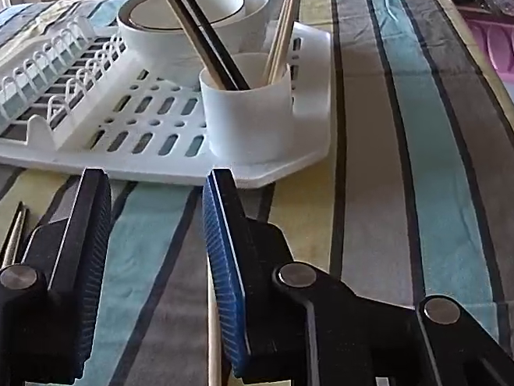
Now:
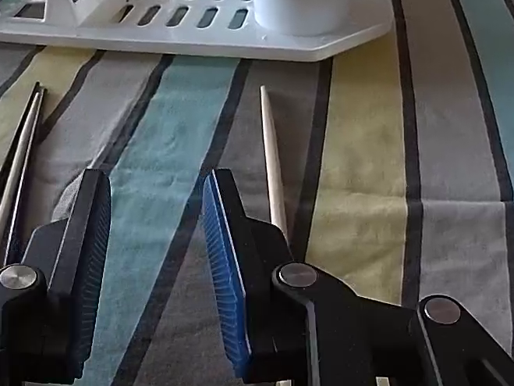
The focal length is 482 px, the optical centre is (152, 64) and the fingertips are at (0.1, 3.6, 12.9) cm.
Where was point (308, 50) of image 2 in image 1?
[252, 178]
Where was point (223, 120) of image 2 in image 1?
[175, 242]
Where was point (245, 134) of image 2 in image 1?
[192, 254]
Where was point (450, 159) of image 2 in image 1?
[370, 271]
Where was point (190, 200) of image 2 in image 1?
[144, 310]
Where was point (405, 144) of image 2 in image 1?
[330, 258]
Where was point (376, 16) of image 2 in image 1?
[316, 141]
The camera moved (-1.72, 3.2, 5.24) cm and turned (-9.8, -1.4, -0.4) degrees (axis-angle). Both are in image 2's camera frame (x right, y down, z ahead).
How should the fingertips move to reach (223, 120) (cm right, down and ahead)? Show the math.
Match in image 1: (175, 242)
Lens distortion: small
Corrected for the turn = (175, 242) rotated by (9.8, 1.4, 0.4) degrees = (185, 153)
Parallax in x = 185 - 223 = -38 px
Pixels from centre = 185 - 152 = 33 px
Depth = (focal length × move right - pixels from centre × move ahead) / parallax = (482 × (-1.72) - 33 × 5.24) / (-38) = (-829.04 - 172.92) / (-38) = -1001.96 / (-38) = 26.4 cm
Right of the camera = (x - centre x) × depth / focal length = (223 - 152) × 26.4 / 482 = 3.9 cm
Down from the camera = (y - centre y) × depth / focal length = (120 - 64) × 26.4 / 482 = 3.1 cm
From the fingertips = (right, down, depth) - fingertips = (3.9, 3.1, 26.4) - (0.1, 3.6, 12.9) = (3.8, -0.5, 13.5) cm
Between the fingers? no
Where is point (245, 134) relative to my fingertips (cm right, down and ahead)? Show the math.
Match in image 1: (192, 254)
Lens distortion: noticeable, but triangulation still works here
Corrected for the turn = (192, 254) rotated by (9.8, 1.4, 0.4) degrees = (201, 165)
Parallax in x = 201 - 245 = -44 px
Pixels from centre = 201 - 152 = 49 px
Depth = (focal length × move right - pixels from centre × move ahead) / parallax = (482 × (-1.72) - 49 × 5.24) / (-44) = (-829.04 - 256.76) / (-44) = -1085.8 / (-44) = 24.7 cm
Right of the camera ≈ 4.9 cm
Down from the camera ≈ 3.7 cm
From the fingertips = (right, down, depth) - fingertips = (4.9, 3.7, 24.7) - (0.1, 3.6, 12.9) = (4.8, 0.1, 11.8) cm
Between the fingers? no
